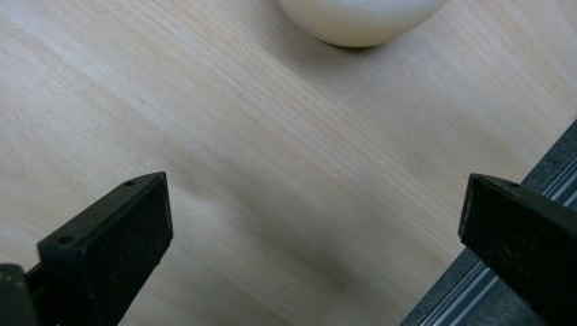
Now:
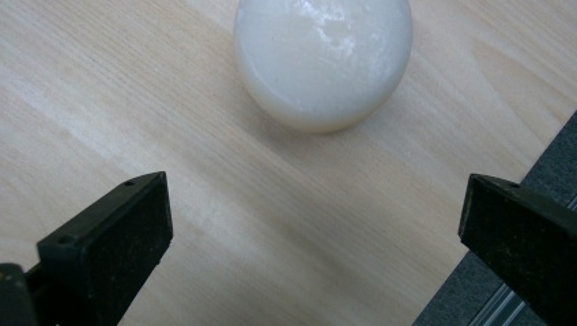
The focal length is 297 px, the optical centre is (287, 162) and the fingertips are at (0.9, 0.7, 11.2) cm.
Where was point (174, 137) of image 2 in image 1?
[176, 54]
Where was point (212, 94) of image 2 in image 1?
[225, 1]
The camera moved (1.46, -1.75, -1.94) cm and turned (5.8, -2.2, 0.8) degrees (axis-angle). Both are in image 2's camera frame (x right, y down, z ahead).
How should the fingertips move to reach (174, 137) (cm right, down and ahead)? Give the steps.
In image 1: (176, 54)
Lens distortion: small
Corrected for the turn = (176, 54) rotated by (-5.8, 2.2, -0.8) degrees = (191, 90)
Parallax in y = 90 - 137 = -47 px
Pixels from centre = 90 - 162 = -72 px
Depth = (focal length × move down - pixels from centre × move ahead) / parallax = (297 × (-1.75) - (-72) × (-1.94)) / (-47) = (-519.75 - 139.68) / (-47) = -659.43 / (-47) = 14.0 cm
Right of the camera = (x - centre x) × depth / focal length = (174 - 287) × 14.0 / 297 = -5.3 cm
Down from the camera = (y - centre y) × depth / focal length = (137 - 162) × 14.0 / 297 = -1.2 cm
From the fingertips = (right, down, depth) - fingertips = (-5.3, -1.2, 14.0) - (0.9, 0.7, 11.2) = (-6.2, -1.9, 2.8) cm
Between the fingers? no
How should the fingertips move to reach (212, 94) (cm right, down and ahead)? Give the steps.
In image 1: (225, 1)
Lens distortion: small
Corrected for the turn = (225, 1) rotated by (-5.8, 2.2, -0.8) degrees = (238, 40)
Parallax in y = 40 - 94 = -54 px
Pixels from centre = 40 - 162 = -122 px
Depth = (focal length × move down - pixels from centre × move ahead) / parallax = (297 × (-1.75) - (-122) × (-1.94)) / (-54) = (-519.75 - 236.68) / (-54) = -756.43 / (-54) = 14.0 cm
Right of the camera = (x - centre x) × depth / focal length = (212 - 287) × 14.0 / 297 = -3.5 cm
Down from the camera = (y - centre y) × depth / focal length = (94 - 162) × 14.0 / 297 = -3.2 cm
From the fingertips = (right, down, depth) - fingertips = (-3.5, -3.2, 14.0) - (0.9, 0.7, 11.2) = (-4.4, -3.9, 2.8) cm
Between the fingers? no
